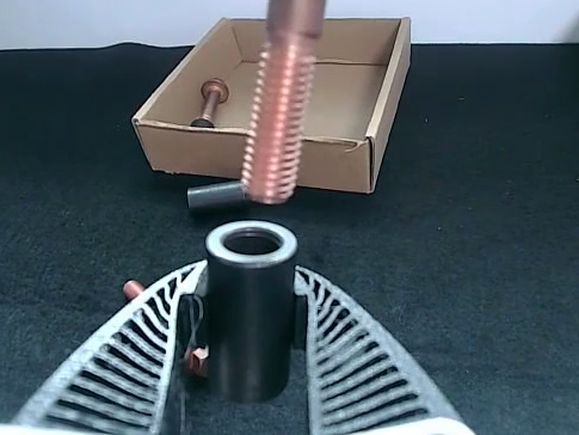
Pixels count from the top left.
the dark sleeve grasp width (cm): 2
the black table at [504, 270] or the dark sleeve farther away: black table
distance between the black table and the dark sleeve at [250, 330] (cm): 19
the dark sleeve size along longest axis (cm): 4
